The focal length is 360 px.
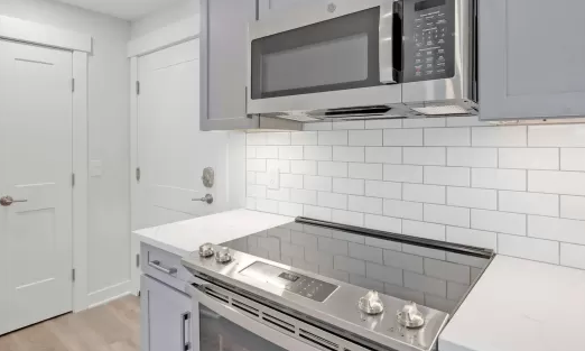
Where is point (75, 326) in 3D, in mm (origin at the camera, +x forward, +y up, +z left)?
(2607, -1109, 1605)

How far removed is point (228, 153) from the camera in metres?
2.28

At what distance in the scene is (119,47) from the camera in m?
2.90

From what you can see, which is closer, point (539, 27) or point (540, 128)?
point (539, 27)

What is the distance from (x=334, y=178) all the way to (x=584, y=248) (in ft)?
3.02

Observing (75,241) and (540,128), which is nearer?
(540,128)

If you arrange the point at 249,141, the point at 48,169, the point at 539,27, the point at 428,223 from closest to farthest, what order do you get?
the point at 539,27 < the point at 428,223 < the point at 249,141 < the point at 48,169

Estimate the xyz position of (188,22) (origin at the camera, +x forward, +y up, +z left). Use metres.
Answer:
(2.37, 1.06, 0.72)

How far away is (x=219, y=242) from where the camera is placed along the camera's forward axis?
1581 millimetres

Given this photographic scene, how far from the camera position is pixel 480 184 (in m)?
1.46

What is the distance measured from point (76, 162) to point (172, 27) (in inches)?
51.1

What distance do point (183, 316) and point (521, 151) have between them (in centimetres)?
142

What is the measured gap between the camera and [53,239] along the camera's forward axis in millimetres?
2629

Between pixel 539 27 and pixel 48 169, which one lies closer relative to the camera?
pixel 539 27

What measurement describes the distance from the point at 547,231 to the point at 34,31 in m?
3.12

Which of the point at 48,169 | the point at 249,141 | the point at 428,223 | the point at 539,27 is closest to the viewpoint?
the point at 539,27

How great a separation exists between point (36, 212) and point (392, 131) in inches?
99.5

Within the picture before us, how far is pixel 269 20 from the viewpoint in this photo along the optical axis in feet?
4.69

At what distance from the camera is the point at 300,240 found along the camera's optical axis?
1602mm

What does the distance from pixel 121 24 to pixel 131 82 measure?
51cm

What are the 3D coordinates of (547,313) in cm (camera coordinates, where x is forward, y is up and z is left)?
(101, -33, -62)

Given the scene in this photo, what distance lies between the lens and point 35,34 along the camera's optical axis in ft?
7.67

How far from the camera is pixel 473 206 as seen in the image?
4.88ft
